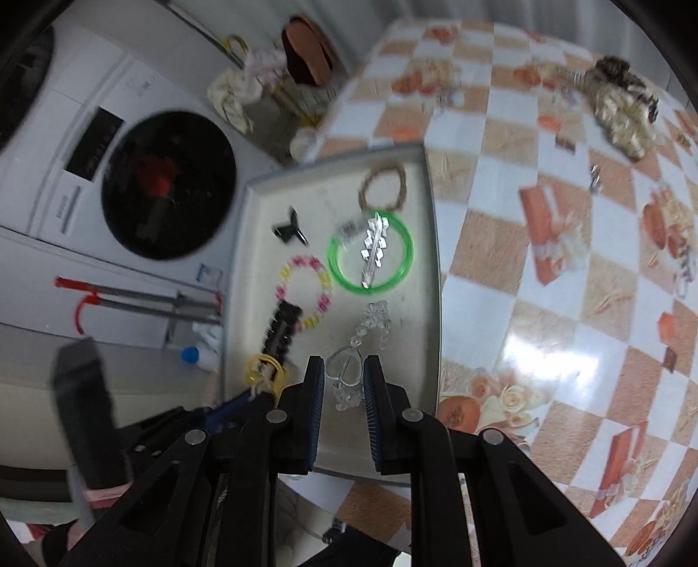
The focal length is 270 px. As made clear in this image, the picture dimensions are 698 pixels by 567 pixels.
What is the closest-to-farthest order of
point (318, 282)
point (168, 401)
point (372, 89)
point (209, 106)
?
point (318, 282) → point (372, 89) → point (168, 401) → point (209, 106)

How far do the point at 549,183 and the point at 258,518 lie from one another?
0.987 ft

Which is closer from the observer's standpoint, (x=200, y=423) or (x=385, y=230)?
(x=200, y=423)

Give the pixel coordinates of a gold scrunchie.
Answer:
(624, 118)

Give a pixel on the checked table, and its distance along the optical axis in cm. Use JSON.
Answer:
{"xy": [545, 305], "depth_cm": 17.4}

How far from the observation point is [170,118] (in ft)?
1.809

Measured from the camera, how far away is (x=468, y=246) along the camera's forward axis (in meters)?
0.211

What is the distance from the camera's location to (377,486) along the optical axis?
0.663 feet

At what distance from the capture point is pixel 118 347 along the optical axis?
2.131ft

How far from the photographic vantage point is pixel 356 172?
261 millimetres

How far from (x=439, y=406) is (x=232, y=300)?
0.753 feet

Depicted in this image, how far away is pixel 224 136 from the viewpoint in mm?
741

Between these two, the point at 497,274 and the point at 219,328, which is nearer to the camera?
the point at 497,274

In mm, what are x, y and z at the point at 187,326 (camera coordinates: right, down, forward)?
(-584, 106, 896)

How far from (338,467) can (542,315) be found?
0.215 metres

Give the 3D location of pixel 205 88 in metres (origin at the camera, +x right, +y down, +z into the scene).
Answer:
(-0.450, -0.692, 0.597)

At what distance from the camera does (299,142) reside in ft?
2.553

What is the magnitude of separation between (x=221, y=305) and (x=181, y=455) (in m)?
0.833

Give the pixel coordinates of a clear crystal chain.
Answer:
(375,314)

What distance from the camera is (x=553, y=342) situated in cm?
16.5
